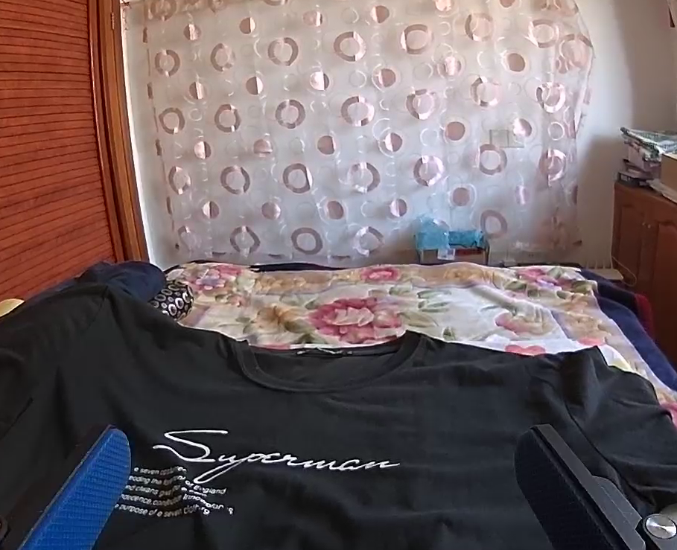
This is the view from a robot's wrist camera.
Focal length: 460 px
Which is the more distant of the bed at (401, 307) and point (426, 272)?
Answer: point (426, 272)
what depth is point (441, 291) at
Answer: 4.3 feet
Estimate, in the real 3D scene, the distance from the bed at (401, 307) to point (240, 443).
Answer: 3.1 feet
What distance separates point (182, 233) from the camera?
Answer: 7.6 feet
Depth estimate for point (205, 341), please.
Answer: 1.5 feet
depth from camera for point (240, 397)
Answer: 1.2 feet
